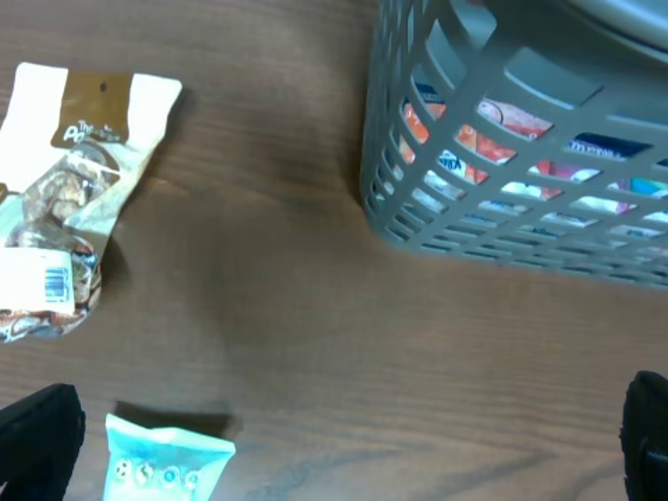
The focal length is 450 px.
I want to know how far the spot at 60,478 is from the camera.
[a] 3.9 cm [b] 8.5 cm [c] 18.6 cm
b
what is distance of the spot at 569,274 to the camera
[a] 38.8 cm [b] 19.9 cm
a
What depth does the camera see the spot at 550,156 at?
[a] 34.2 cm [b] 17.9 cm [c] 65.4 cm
b
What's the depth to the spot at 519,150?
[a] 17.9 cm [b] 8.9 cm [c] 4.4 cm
a
